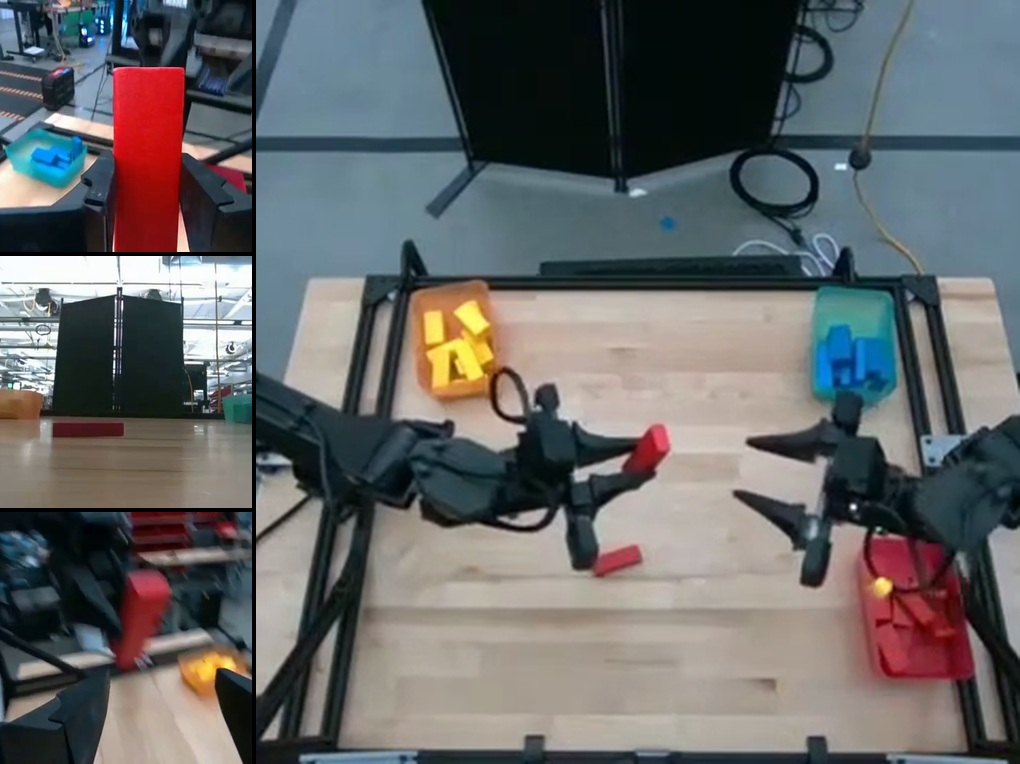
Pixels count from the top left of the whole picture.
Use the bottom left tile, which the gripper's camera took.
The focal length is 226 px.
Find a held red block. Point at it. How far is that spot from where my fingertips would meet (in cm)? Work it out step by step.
Where the fingertips would meet: at (162, 677), depth ≈ 10.9 cm
Held red block: at (140, 617), depth ≈ 16.9 cm
Ahead = object depth - fingertip depth = 16.9 - 10.9 = 6.0 cm
Right of the fingertips ≈ -1.1 cm
Down from the fingertips ≈ -3.5 cm
Straight-line distance = √(ahead² + right² + down²) = √(6.0² + (-1.1)² + (-3.5)²) = 7.0 cm
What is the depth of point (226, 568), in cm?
396.1
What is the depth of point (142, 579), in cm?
16.2
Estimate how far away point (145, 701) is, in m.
0.630
